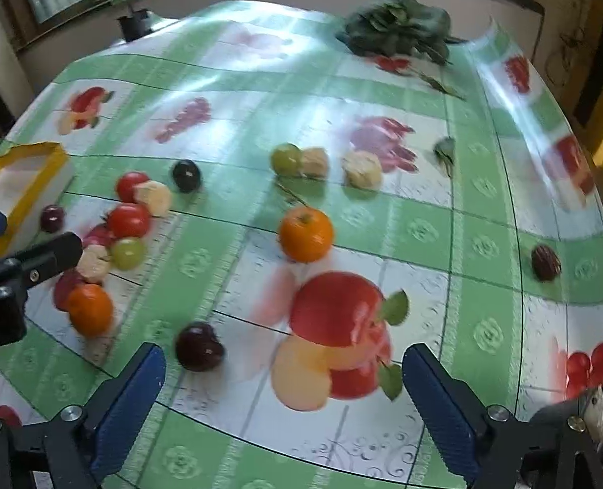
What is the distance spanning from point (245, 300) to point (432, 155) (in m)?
0.211

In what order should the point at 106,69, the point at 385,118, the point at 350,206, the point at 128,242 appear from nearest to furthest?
the point at 128,242, the point at 350,206, the point at 385,118, the point at 106,69

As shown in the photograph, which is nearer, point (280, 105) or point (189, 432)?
point (189, 432)

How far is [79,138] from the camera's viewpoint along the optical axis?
1.080ft

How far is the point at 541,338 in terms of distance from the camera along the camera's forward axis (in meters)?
0.165

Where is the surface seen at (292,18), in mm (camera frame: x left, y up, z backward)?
(8, 406, -456)

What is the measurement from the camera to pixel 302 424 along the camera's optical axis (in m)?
0.152

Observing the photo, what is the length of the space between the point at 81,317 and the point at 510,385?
0.912ft

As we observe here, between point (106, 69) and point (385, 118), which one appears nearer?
point (385, 118)

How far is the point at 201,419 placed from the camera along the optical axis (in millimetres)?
153

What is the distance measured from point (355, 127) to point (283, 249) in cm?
16.6

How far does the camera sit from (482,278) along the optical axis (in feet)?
0.639

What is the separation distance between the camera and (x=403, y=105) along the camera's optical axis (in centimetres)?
31.9

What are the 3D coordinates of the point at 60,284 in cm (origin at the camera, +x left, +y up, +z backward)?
(20.3, -3.2, -20.7)

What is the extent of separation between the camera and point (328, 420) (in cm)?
15.2

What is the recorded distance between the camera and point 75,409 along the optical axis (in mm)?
60

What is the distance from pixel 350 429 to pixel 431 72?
0.445m

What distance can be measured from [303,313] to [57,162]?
0.300 meters

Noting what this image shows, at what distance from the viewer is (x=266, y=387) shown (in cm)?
16.5

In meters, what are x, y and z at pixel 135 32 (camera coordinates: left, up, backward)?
(0.294, 0.401, -0.424)

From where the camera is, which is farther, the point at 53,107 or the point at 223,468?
the point at 53,107

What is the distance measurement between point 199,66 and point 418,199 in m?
0.362

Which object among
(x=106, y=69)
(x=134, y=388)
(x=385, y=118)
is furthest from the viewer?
(x=106, y=69)
